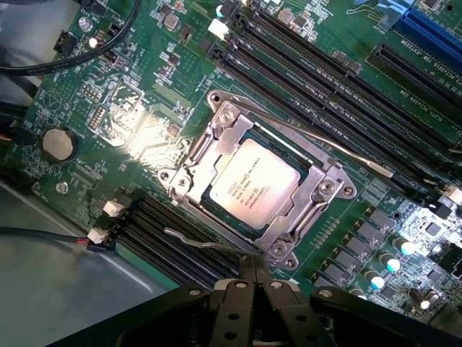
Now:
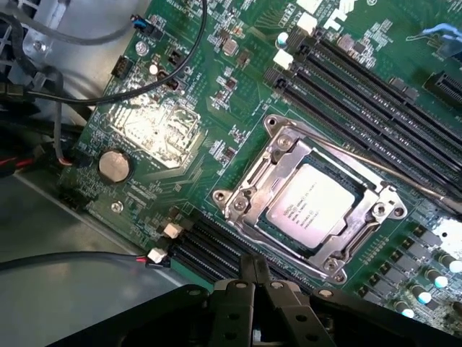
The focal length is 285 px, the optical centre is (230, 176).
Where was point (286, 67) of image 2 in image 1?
[222, 37]
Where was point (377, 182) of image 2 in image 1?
[324, 159]
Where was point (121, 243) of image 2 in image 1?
[65, 226]
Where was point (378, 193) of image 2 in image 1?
[326, 171]
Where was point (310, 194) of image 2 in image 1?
[253, 171]
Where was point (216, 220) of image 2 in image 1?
[162, 201]
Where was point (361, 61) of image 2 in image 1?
[302, 34]
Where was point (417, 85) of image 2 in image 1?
[360, 59]
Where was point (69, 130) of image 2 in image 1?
[17, 110]
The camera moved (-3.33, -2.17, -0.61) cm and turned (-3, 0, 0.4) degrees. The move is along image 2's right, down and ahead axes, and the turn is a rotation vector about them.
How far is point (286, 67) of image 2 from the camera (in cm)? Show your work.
In image 1: (222, 37)
Lens distortion: small
Corrected for the turn = (222, 37) rotated by (3, 0, -0.4) degrees = (221, 18)
Shift in x = 221 - 286 = -65 px
Pixels from centre = 221 - 230 = -9 px
Depth = (focal length * move right - pixels from centre * move ahead) / shift = (285 * (-3.33) - (-9) * (-0.61)) / (-65) = (-949.05 - 5.49) / (-65) = -954.54 / (-65) = 14.7 cm
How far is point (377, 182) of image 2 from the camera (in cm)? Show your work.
In image 1: (324, 159)
Lens distortion: small
Corrected for the turn = (324, 159) rotated by (3, 0, -0.4) degrees = (324, 143)
Shift in x = 324 - 377 = -53 px
Pixels from centre = 324 - 230 = 94 px
Depth = (focal length * move right - pixels from centre * move ahead) / shift = (285 * (-3.33) - 94 * (-0.61)) / (-53) = (-949.05 - (-57.34)) / (-53) = -891.71 / (-53) = 16.8 cm
